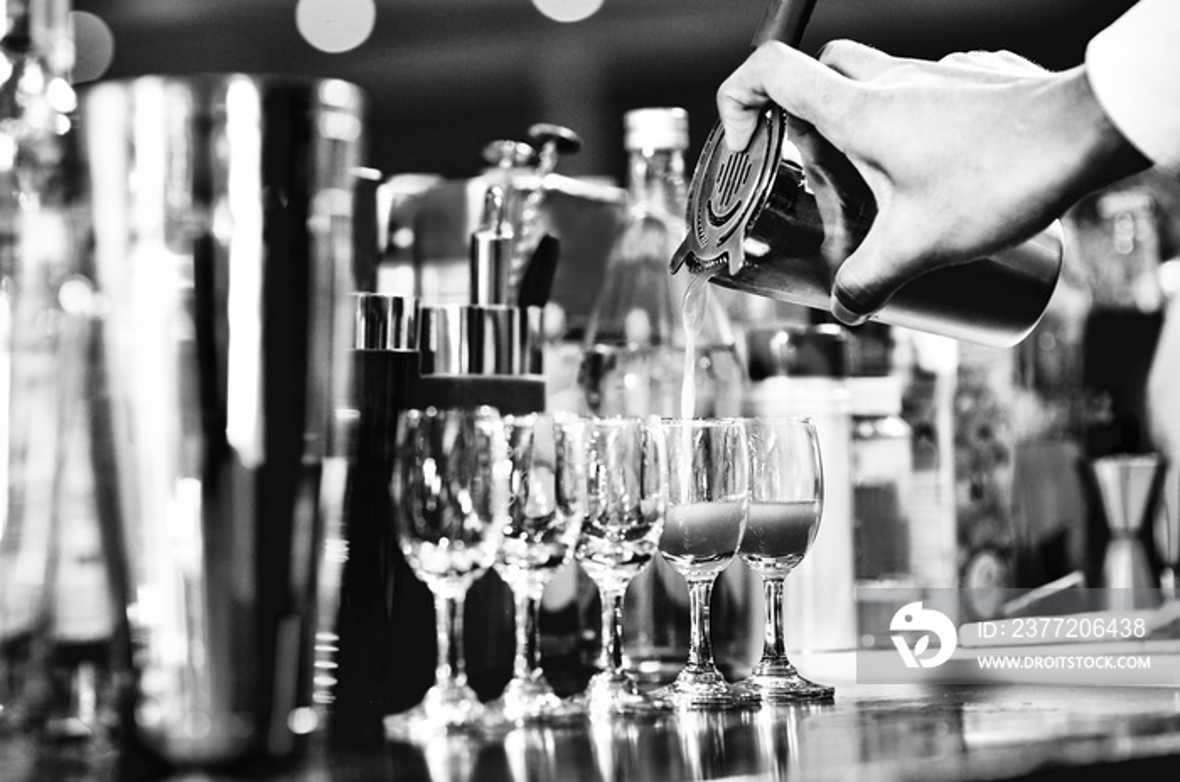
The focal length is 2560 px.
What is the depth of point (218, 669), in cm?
74.9
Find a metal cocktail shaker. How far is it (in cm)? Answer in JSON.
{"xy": [216, 388], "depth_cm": 75.3}
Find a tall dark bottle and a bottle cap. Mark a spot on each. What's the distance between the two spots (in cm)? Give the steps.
Tall dark bottle: pixel (373, 536), depth: about 92.3 cm
Bottle cap: pixel (481, 339), depth: about 96.7 cm
Gap in the image plane: about 8.1 cm
Depth gap = 96.7 - 92.3 = 4.4 cm
Total distance = sqrt(gap in the image plane^2 + depth gap^2) = sqrt(8.1^2 + 4.4^2) = 9.2 cm
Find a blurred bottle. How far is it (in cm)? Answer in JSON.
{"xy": [659, 361], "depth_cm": 108.3}
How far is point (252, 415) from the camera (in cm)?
75.6
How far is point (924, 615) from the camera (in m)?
1.011
